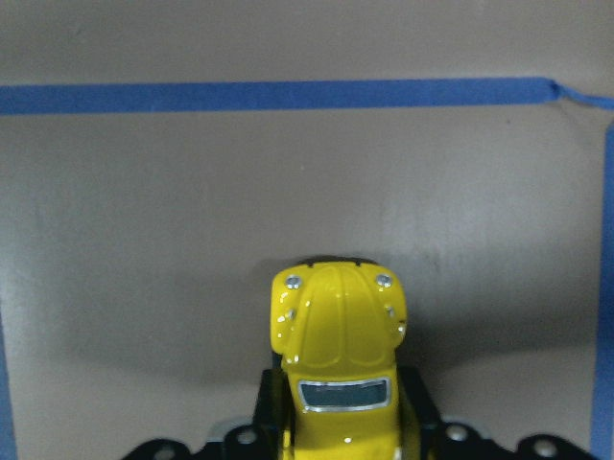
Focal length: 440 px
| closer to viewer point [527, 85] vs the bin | can't see any bin |
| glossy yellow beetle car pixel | [336, 332] |
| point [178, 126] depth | 163mm |
